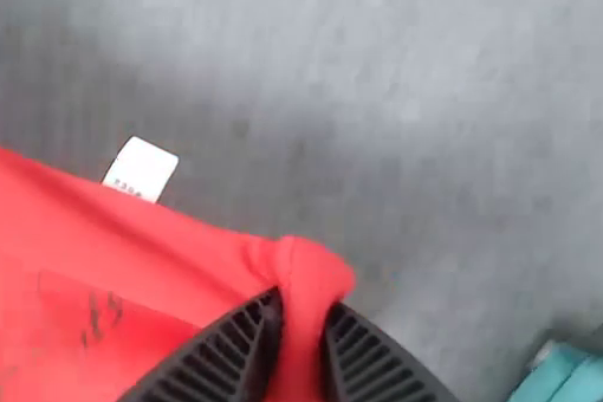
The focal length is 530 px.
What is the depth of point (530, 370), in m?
0.298
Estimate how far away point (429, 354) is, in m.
0.290
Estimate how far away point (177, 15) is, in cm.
27.6
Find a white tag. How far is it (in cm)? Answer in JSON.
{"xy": [142, 172], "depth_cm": 27.1}
